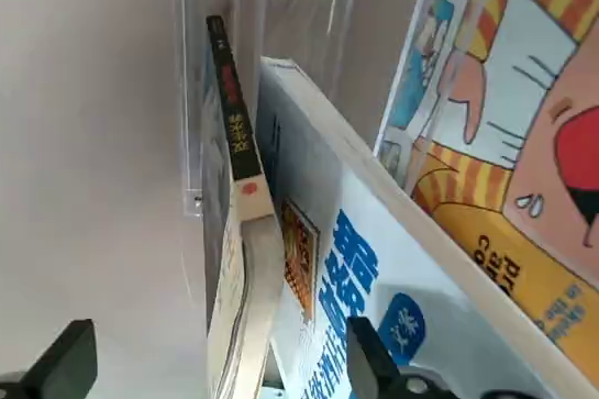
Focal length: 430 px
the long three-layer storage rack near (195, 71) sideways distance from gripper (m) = 0.034 left
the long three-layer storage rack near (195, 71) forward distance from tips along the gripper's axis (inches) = 7.6
